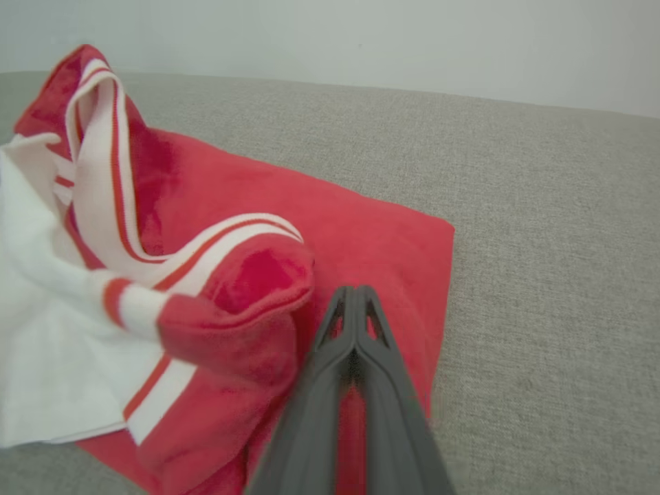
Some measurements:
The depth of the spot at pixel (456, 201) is 21.0 centimeters.
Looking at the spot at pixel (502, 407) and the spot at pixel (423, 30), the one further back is the spot at pixel (423, 30).
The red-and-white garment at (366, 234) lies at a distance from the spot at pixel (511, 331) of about 8.3 centimeters.
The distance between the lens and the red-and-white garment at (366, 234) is 17.0 centimeters.
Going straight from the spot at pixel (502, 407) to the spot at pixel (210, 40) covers 64.4 centimeters.
